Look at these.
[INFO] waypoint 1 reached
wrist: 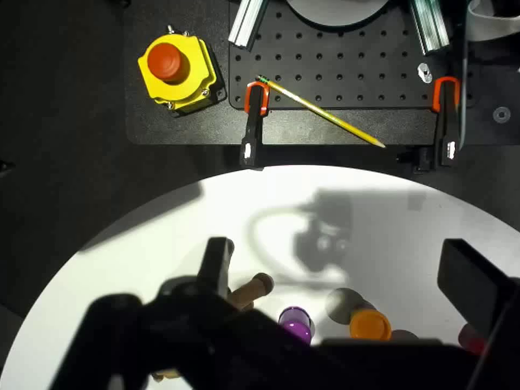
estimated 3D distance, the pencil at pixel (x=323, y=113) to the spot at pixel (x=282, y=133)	6.0 cm
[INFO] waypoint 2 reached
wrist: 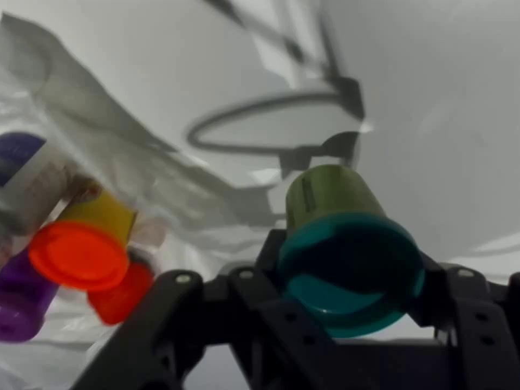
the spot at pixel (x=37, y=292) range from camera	23.1 cm
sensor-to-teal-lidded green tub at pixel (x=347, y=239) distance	13.1 cm
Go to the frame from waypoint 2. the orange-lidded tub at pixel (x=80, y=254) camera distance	20.6 cm
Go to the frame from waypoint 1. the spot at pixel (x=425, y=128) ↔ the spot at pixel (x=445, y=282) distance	38.9 cm
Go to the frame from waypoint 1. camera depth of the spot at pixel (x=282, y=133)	52.8 cm
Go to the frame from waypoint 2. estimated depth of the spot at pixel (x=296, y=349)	8.4 cm
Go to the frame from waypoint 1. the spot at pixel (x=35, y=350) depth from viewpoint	62.4 cm
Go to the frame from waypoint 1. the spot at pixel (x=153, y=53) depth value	45.3 cm
